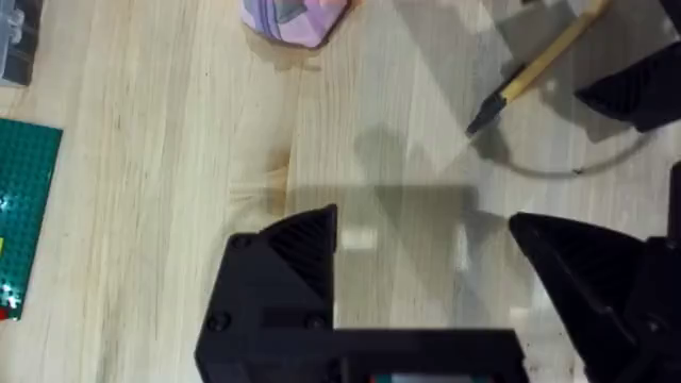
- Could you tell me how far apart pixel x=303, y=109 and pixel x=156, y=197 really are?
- Roughly 139 millimetres.
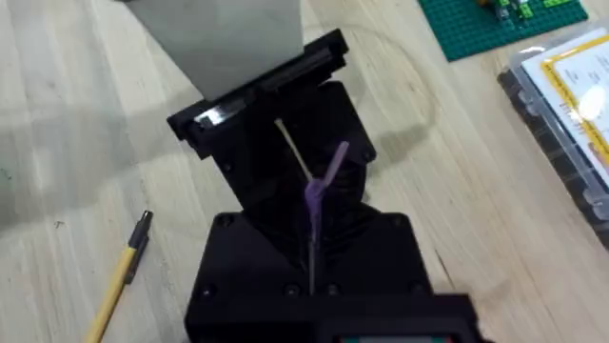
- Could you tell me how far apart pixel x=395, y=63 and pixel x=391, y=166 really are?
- Roughly 113 millimetres.
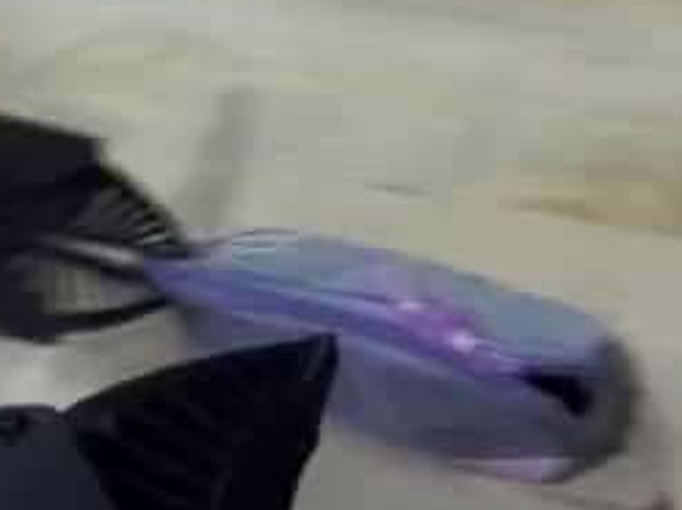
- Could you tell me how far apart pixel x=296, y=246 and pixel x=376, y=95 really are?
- Roughly 140 millimetres.
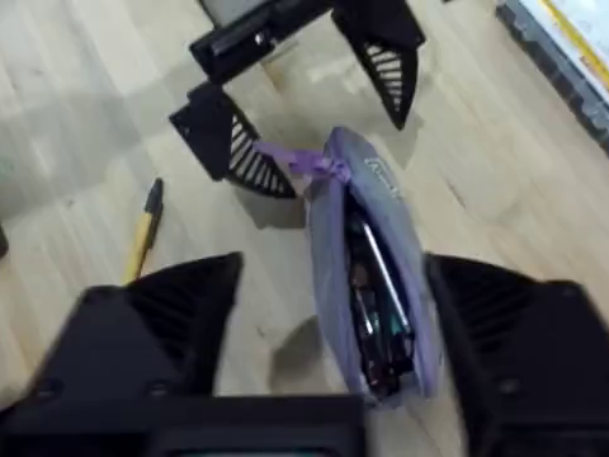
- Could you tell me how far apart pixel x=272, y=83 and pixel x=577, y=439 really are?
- Roughly 422 millimetres.
